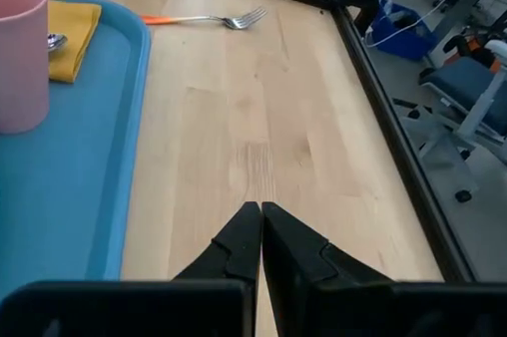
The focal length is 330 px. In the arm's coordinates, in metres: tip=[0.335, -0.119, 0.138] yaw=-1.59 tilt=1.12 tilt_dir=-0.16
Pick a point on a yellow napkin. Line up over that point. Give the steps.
Yellow napkin: pixel (73, 17)
Going straight down, the gripper lands at: (180, 331)
Gap right in the image ≈ -0.155 m
Gap up in the image ≈ 0.294 m
Image right, in the arm's axes = (cos(yaw), sin(yaw)) = (cos(-1.59), sin(-1.59)) = (-0.019, -1.000)
Image up, in the arm's axes = (-sin(yaw), cos(yaw)) = (1.000, -0.019)
Move = gap right · image right + gap up · image up = -0.155 · (-0.019, -1.000) + 0.294 · (1.000, -0.019) = (0.297, 0.149) m
Target = tip + move = (0.335, -0.119) + (0.297, 0.149) = (0.632, 0.030) m
Distance to move = √(0.297² + 0.149²) = 0.332 m
Already lined up (within 0.02 m)? 0.332 ≥ 0.02, so no
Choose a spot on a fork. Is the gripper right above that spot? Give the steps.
Fork: pixel (238, 23)
Going straight down, the gripper lands at: (180, 331)
Gap right in the image ≈ 0.040 m
Gap up in the image ≈ 0.410 m
Image right, in the arm's axes = (cos(yaw), sin(yaw)) = (cos(-1.59), sin(-1.59)) = (-0.019, -1.000)
Image up, in the arm's axes = (-sin(yaw), cos(yaw)) = (1.000, -0.019)
Move = gap right · image right + gap up · image up = 0.040 · (-0.019, -1.000) + 0.410 · (1.000, -0.019) = (0.409, -0.048) m
Target = tip + move = (0.335, -0.119) + (0.409, -0.048) = (0.744, -0.167) m
Distance to move = √(0.409² + (-0.048)²) = 0.412 m
Lined up (within 0.02 m)? 0.412 ≥ 0.02, so no
